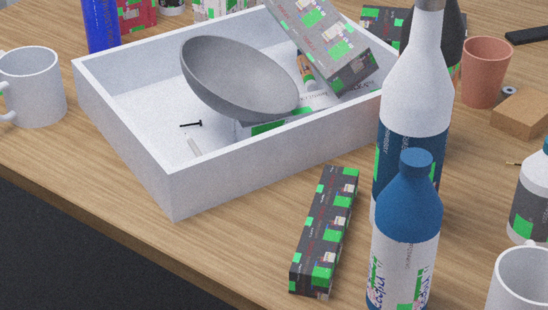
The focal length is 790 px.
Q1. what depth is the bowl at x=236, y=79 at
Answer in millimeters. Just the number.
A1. 1095

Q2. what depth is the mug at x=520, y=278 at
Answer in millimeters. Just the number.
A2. 807

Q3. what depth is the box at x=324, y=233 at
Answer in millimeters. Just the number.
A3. 876

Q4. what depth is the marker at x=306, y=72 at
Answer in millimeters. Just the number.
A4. 1174

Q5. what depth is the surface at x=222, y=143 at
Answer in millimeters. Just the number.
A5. 1063

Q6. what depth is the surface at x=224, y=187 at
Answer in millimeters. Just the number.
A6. 957

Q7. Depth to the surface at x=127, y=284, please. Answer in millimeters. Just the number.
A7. 2114

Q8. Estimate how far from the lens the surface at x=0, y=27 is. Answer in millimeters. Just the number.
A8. 1326

